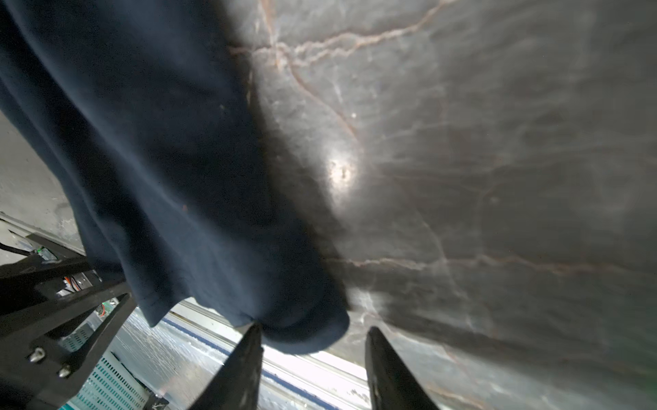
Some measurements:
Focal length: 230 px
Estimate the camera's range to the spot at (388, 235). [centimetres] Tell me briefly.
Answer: Depth: 8.1 cm.
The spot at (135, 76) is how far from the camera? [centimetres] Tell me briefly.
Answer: It's roughly 6.8 cm from the lens.
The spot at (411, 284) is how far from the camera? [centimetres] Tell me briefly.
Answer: Close to 8.6 cm.
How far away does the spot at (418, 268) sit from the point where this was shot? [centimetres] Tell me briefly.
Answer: Somewhere near 8.2 cm.
